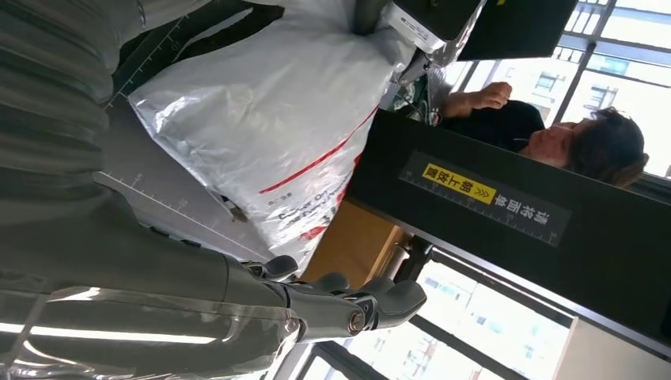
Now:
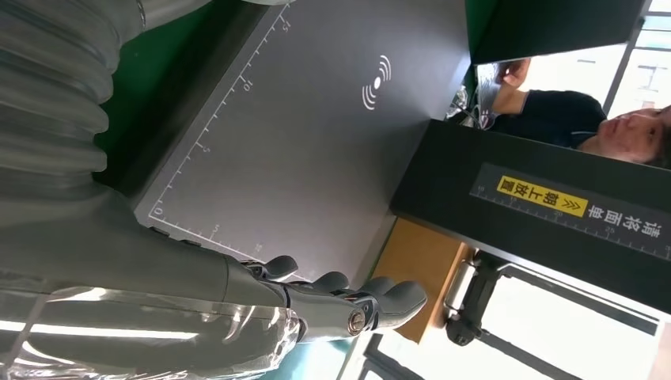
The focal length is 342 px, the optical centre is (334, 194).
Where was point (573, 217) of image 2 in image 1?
[482, 203]
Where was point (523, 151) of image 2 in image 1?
[449, 143]
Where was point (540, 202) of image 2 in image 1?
[457, 189]
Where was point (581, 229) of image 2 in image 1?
[487, 214]
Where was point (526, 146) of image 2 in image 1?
[452, 139]
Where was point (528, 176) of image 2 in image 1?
[451, 166]
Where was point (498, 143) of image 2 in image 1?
[429, 134]
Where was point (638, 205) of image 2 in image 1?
[535, 197]
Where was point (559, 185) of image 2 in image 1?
[474, 175]
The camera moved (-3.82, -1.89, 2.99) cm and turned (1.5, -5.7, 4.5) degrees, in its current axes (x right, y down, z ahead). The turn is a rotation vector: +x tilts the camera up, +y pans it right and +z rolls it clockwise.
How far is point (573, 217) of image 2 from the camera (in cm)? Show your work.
In image 1: (482, 203)
Lens distortion: small
Without the rotation = (482, 203) rotated by (-1.5, 5.7, -4.5) degrees = (525, 199)
Disparity in x = 525 - 573 = -48 px
Pixels from centre = 525 - 334 = 191 px
Depth = (focal length * move right - pixels from centre * move ahead) / disparity = (342 * (-3.82) - 191 * 2.99) / (-48) = (-1306.44 - 571.09) / (-48) = -1877.53 / (-48) = 39.1 cm
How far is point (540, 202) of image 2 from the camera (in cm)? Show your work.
In image 1: (457, 189)
Lens distortion: small
Without the rotation = (457, 189) rotated by (-1.5, 5.7, -4.5) degrees = (496, 187)
Disparity in x = 496 - 540 = -44 px
Pixels from centre = 496 - 334 = 162 px
Depth = (focal length * move right - pixels from centre * move ahead) / disparity = (342 * (-3.82) - 162 * 2.99) / (-44) = (-1306.44 - 484.38) / (-44) = -1790.82 / (-44) = 40.7 cm
